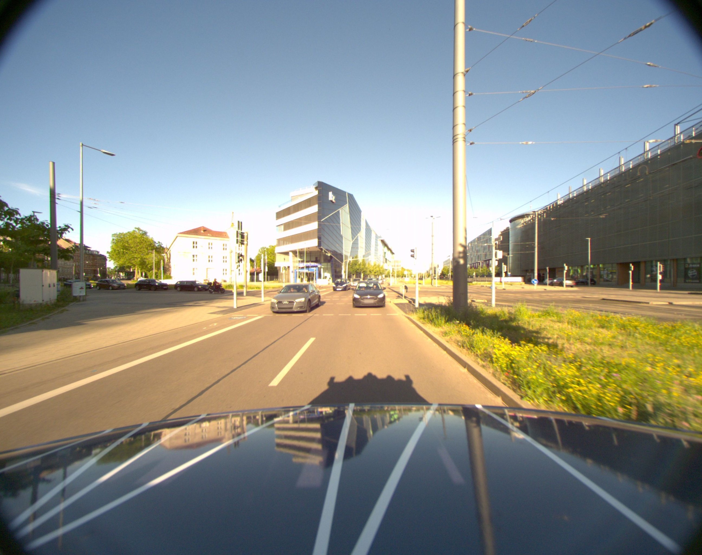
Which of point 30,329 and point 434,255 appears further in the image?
point 434,255

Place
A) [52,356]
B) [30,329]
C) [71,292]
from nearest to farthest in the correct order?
[52,356] < [30,329] < [71,292]

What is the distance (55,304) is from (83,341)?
9221mm

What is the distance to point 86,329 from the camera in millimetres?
8106

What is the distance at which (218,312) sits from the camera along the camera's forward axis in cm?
1284

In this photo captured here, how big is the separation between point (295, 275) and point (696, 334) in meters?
60.9

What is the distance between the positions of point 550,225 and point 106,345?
319 feet

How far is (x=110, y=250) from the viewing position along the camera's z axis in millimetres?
72547

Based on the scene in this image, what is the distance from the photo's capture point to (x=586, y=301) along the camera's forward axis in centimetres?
1743

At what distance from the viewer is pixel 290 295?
11726 millimetres

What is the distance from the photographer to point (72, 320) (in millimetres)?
9457

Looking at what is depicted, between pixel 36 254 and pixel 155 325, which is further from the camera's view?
pixel 36 254

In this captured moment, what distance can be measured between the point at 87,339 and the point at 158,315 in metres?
4.49

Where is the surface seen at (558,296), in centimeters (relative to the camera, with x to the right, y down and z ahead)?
(1795, 140, 2143)

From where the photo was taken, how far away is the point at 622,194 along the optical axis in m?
50.6

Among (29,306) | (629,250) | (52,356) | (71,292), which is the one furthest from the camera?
(629,250)

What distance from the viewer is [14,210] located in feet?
40.8

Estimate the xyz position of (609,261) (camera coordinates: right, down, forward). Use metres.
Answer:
(52.64, -3.89, 50.51)

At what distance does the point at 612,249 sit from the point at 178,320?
236 feet

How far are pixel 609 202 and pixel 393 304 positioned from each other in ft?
235

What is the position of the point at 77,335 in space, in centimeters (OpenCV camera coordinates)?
(-826, 164, 740)

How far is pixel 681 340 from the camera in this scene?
231 inches

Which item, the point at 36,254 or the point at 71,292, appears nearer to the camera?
the point at 71,292
